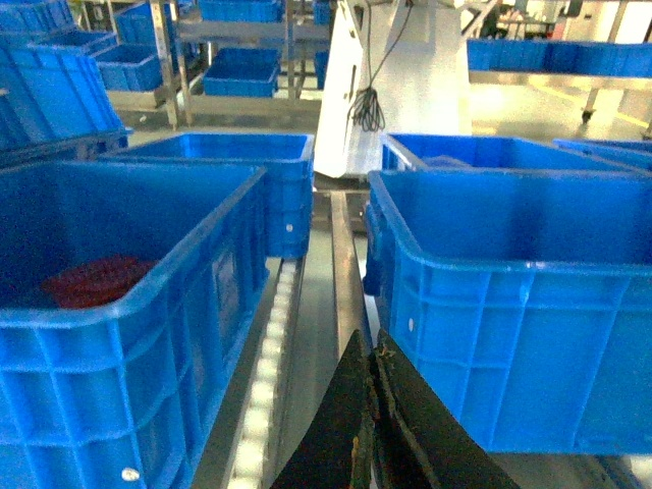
Need the closer of the spot at pixel 464,321 and the spot at pixel 163,319 to the camera. -> spot at pixel 163,319
Along the viewing direction, how far away is the spot at pixel 253,425, in cm? -> 34.8
How long would a straight line from the spot at pixel 464,321 to the spot at pixel 634,442 be, in cm? -> 18.5
Please compute the straight-line distance between the spot at pixel 206,251 and the spot at pixel 253,425. Answer in cm. -> 15.5
How far are the spot at pixel 349,65 and the spot at pixel 163,319 from each other, in cm? -> 119.3
